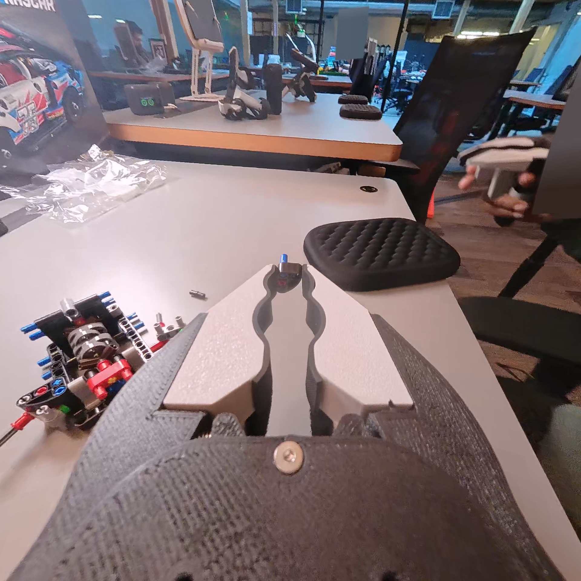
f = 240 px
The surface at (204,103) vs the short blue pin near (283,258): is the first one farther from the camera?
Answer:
yes
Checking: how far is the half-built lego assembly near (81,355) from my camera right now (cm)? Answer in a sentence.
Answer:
Seen from the camera, the half-built lego assembly near (81,355) lies at a depth of 16.4 cm.
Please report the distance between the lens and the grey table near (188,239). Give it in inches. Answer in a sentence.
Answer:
The grey table near (188,239) lies at roughly 13.0 in from the camera.
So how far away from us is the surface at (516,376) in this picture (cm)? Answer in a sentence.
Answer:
Along the camera's viewing axis, the surface at (516,376) is 100.4 cm out.
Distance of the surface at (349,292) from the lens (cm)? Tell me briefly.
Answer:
The surface at (349,292) is at a depth of 26.3 cm.
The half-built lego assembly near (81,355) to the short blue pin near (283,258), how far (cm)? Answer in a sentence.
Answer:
As the crow flies, the half-built lego assembly near (81,355) to the short blue pin near (283,258) is 15.1 cm.
